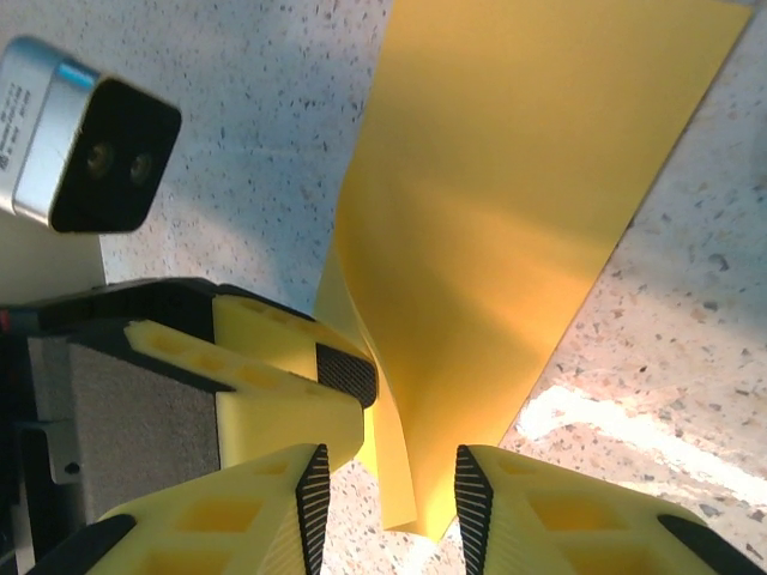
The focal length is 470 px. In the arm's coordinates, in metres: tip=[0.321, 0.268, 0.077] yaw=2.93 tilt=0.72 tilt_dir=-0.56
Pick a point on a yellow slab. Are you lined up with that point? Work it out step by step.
Yellow slab: pixel (525, 120)
Going straight down, the gripper lands at: (533, 363)
Offset right in the picture: about -0.005 m
Offset up in the picture: about 0.072 m
Picture right, in the arm's axes = (cos(yaw), sin(yaw)) = (cos(2.93), sin(2.93)) = (-0.978, 0.210)
Picture up, in the arm's axes = (-sin(yaw), cos(yaw)) = (-0.210, -0.978)
Move = offset right * picture right + offset up * picture up = -0.005 * (-0.978, 0.210) + 0.072 * (-0.210, -0.978) = (-0.010, -0.071) m
New position = tip + move = (0.321, 0.268) + (-0.010, -0.071) = (0.311, 0.197) m
Length of the move = sqrt((-0.010)^2 + (-0.071)^2) = 0.072 m
Lined up (within 0.02 m)? 0.072 >= 0.02, so no
